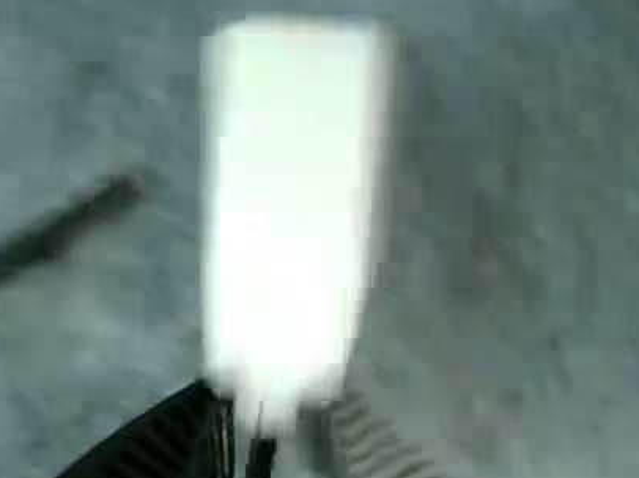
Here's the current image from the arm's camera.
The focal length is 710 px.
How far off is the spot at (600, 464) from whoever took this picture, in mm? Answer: 161
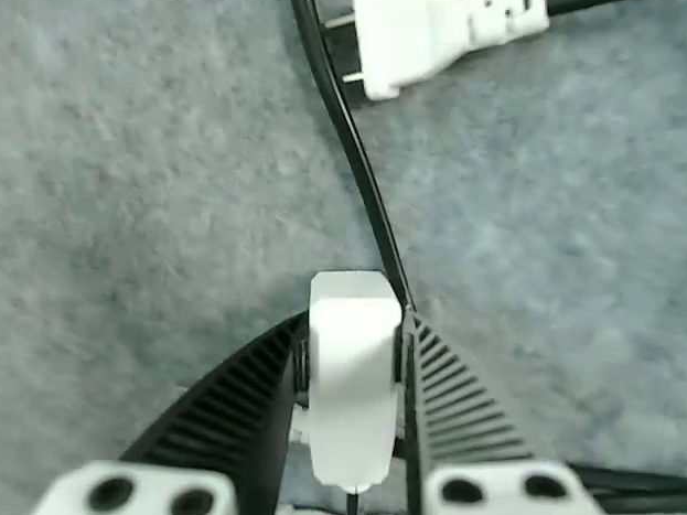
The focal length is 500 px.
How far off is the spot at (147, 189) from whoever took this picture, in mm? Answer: 129
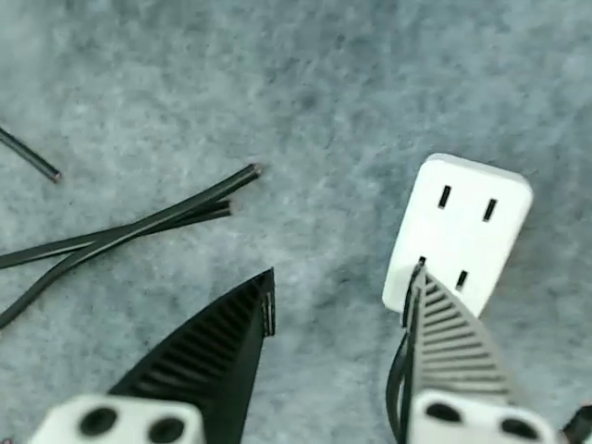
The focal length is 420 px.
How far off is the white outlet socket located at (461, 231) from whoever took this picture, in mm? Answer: 123
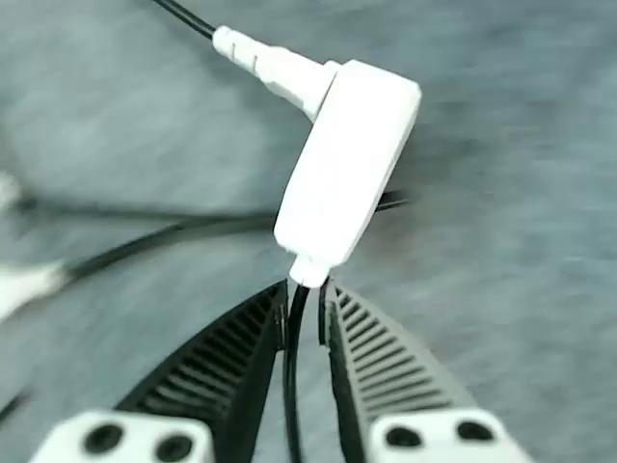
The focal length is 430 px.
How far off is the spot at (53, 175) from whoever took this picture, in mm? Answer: 162
